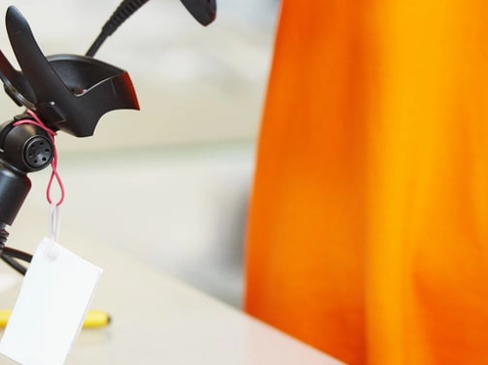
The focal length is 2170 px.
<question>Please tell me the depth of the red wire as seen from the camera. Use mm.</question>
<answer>1062 mm</answer>
